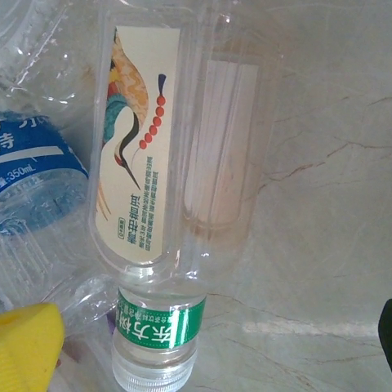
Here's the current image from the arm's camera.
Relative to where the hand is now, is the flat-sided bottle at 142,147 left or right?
Left
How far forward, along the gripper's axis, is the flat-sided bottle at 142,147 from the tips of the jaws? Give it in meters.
About 0.031 meters
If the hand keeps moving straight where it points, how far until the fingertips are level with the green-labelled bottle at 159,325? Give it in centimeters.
About 2.6 centimeters
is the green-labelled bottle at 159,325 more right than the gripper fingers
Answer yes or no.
No
